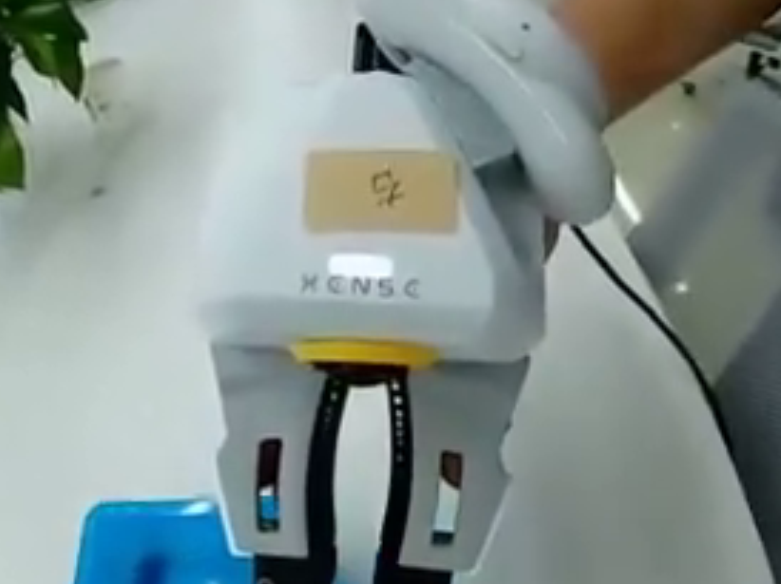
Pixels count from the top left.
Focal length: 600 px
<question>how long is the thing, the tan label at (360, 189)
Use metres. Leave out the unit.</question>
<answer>0.025</answer>
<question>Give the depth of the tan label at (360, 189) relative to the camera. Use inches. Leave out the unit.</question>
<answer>3.8</answer>
